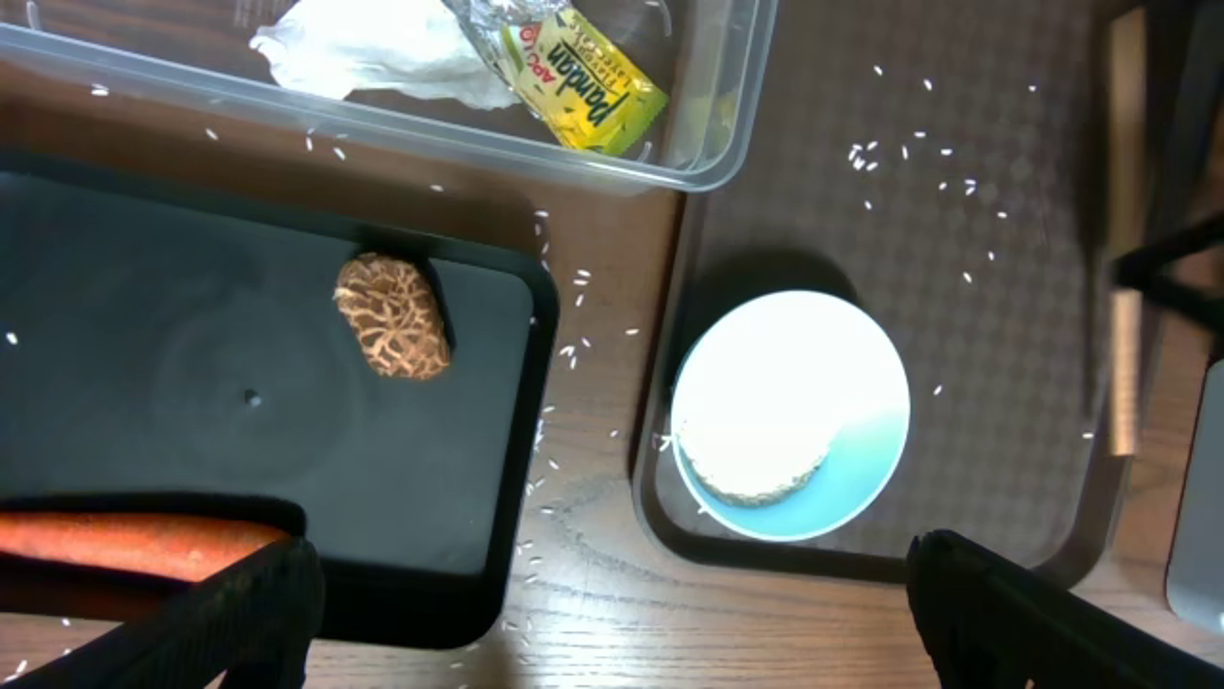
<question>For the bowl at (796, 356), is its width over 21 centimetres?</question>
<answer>Nope.</answer>
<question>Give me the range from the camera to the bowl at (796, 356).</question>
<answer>32.1 centimetres.</answer>
